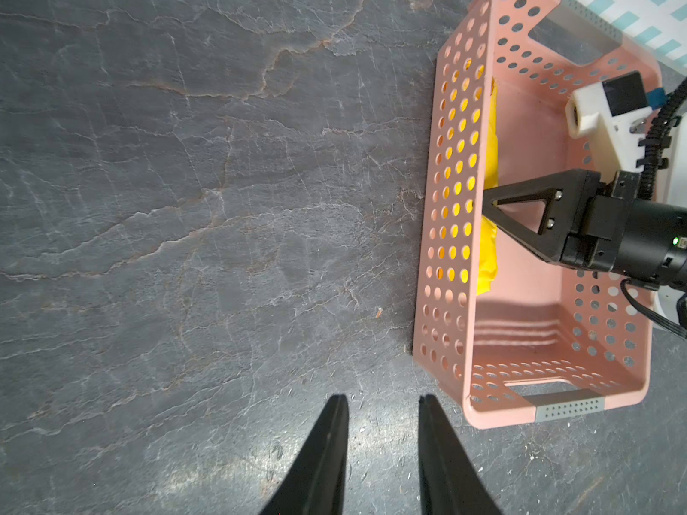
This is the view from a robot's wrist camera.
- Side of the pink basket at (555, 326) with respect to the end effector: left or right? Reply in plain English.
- Right, no doubt.
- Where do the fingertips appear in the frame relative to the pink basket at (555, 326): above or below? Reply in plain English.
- The fingertips appear below the pink basket at (555, 326) in the frame.
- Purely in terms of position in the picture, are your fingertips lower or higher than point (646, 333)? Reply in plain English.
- In the picture, the fingertips appear lower than point (646, 333).
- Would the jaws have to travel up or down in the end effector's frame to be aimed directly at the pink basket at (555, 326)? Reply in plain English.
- Shift down.
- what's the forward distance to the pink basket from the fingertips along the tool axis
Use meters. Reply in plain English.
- Something like 0.195 m.
